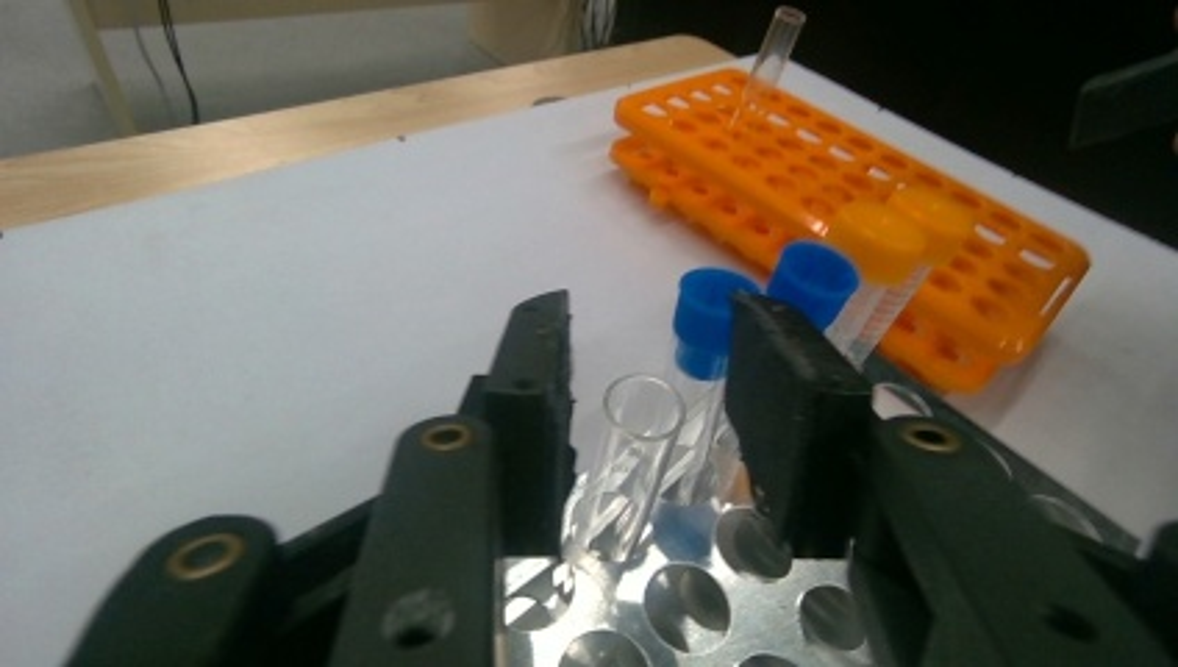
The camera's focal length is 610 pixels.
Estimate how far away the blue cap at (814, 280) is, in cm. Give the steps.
Real size ≈ 1.3 cm
Edges: (781, 258), (845, 302)
Size in the image = sqrt((845 - 781)^2 + (302 - 258)^2) = 78 px
Depth = focal length * real size / size in the image = 610 * 1.3 / 78 = 10.2 cm
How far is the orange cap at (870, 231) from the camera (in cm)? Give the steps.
Real size ≈ 2.1 cm
Edges: (844, 205), (909, 270)
Size in the image = sqrt((909 - 844)^2 + (270 - 205)^2) = 92 px
Depth = focal length * real size / size in the image = 610 * 2.1 / 92 = 13.9 cm
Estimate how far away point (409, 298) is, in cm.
28.0
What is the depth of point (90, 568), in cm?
18.0
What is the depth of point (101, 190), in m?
0.329
